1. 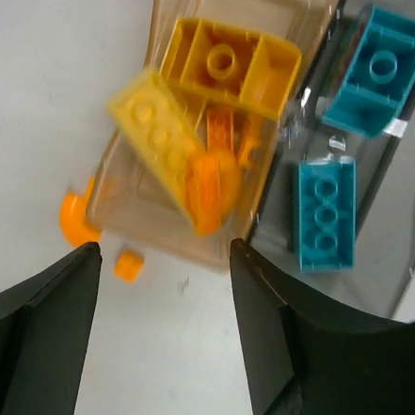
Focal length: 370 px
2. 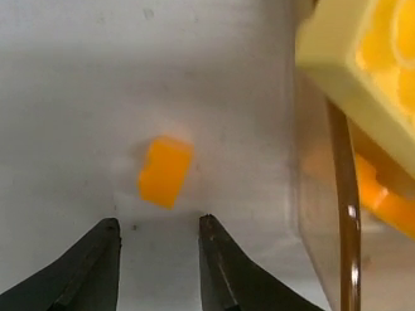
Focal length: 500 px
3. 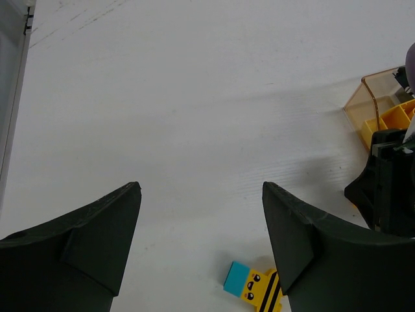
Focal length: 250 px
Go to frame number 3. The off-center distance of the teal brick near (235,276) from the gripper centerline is 34 millimeters right.
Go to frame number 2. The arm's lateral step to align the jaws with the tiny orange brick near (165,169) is 2 millimeters right.
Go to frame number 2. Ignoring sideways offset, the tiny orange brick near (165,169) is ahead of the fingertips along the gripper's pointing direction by 10 millimeters.
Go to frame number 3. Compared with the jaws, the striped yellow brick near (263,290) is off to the right.
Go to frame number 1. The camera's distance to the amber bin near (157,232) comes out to 253 millimeters.
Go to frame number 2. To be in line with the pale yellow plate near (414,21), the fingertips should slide 45 millimeters right.
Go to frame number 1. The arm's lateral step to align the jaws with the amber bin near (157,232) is 8 millimeters left.
